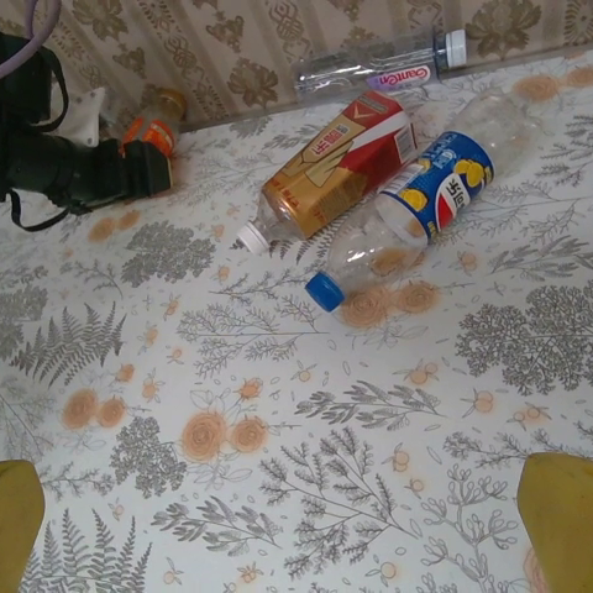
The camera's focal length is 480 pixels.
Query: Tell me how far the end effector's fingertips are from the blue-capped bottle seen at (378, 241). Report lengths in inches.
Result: roughly 11.6 inches
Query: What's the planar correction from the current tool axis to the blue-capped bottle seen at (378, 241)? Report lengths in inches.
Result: 3.2 inches right and 1.8 inches down
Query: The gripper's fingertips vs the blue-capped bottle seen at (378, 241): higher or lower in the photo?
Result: lower
